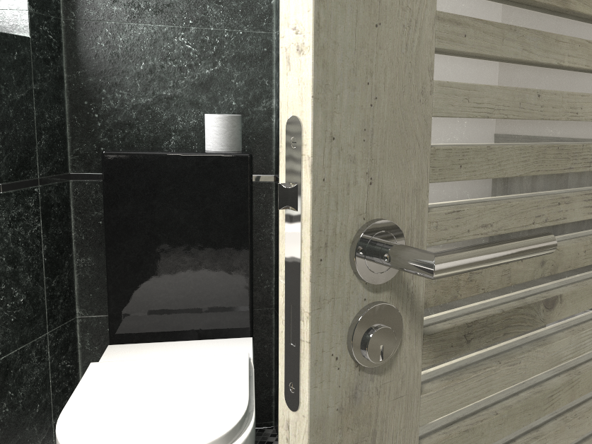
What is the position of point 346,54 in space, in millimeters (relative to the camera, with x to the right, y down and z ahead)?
(43, -143, 526)

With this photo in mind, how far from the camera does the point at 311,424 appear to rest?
1.87 ft

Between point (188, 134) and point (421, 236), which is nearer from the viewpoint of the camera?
point (421, 236)

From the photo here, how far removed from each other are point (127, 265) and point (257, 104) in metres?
0.76

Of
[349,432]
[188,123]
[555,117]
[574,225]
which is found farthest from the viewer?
[188,123]

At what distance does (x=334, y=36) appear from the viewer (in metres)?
0.52

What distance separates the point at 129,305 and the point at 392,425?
1826 mm

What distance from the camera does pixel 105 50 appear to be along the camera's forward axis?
239cm

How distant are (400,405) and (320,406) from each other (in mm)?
104

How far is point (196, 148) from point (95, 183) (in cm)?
39

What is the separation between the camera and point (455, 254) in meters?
0.52

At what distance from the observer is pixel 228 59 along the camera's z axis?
2.42 m

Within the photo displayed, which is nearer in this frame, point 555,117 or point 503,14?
point 503,14

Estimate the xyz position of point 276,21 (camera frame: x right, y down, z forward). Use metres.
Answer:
(-0.07, -0.76, 2.38)

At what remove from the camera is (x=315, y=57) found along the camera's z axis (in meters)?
0.51

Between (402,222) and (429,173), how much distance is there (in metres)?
0.06

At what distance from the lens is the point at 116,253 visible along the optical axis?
229 cm

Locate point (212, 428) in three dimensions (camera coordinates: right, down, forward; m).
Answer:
(-0.21, 0.52, 1.65)

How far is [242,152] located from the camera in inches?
90.3

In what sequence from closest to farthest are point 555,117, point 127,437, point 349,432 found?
point 349,432 → point 555,117 → point 127,437

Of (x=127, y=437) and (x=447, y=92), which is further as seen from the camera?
(x=127, y=437)

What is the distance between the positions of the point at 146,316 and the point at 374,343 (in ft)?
6.12

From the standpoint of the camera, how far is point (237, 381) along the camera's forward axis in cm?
191
